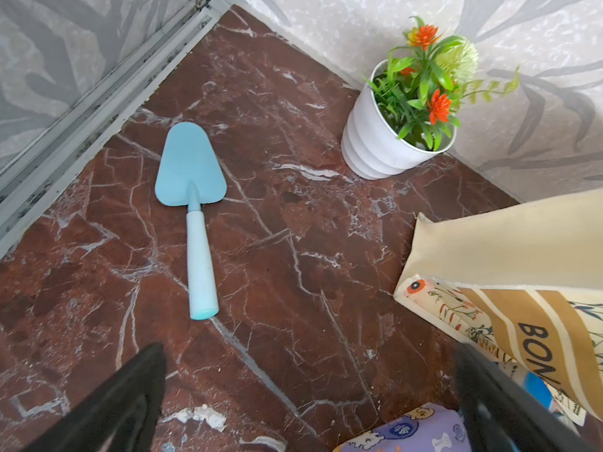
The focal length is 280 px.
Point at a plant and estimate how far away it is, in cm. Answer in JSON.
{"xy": [425, 85], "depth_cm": 27.6}
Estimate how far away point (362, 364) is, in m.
0.33
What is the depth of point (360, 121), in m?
0.35
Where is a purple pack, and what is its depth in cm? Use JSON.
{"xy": [428, 430], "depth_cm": 28.4}
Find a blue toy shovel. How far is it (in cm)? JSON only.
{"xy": [191, 183], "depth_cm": 31.8}
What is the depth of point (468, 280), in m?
0.32
